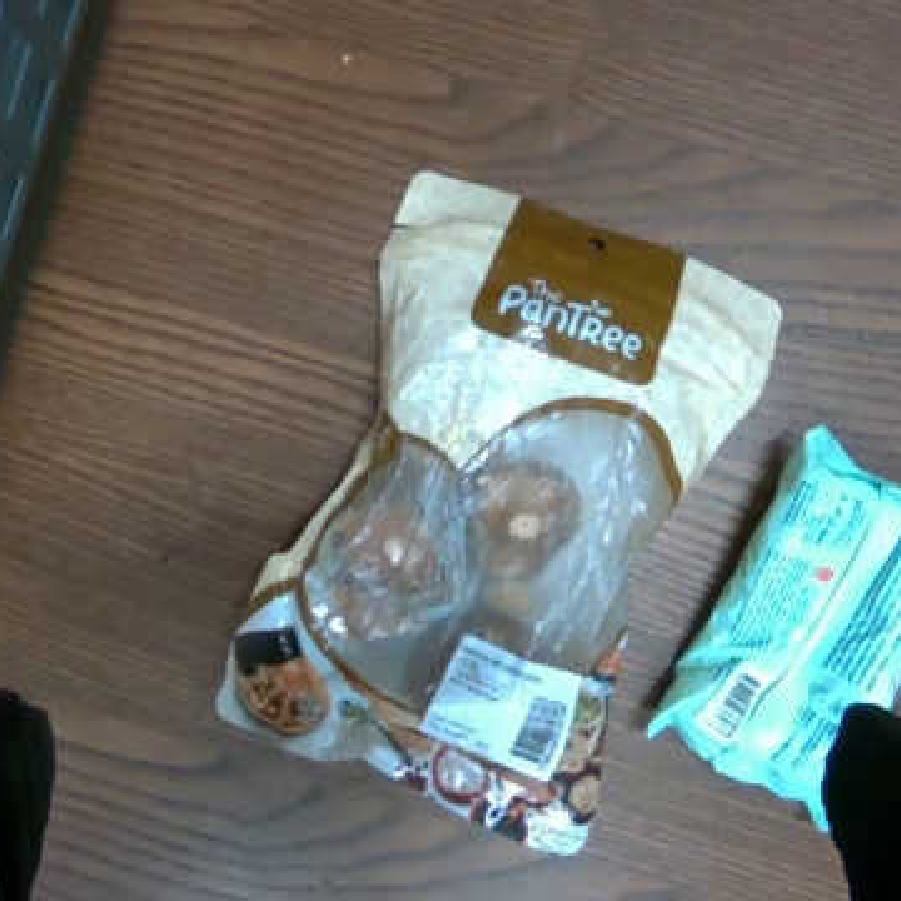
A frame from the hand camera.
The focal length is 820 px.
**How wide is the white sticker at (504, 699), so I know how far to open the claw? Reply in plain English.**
The white sticker at (504, 699) measures 4.6 cm across.

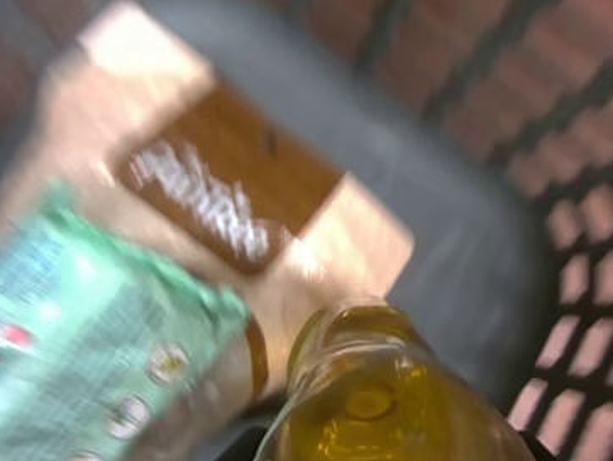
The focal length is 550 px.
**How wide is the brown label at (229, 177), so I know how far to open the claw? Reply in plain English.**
The brown label at (229, 177) measures 6.3 cm across.

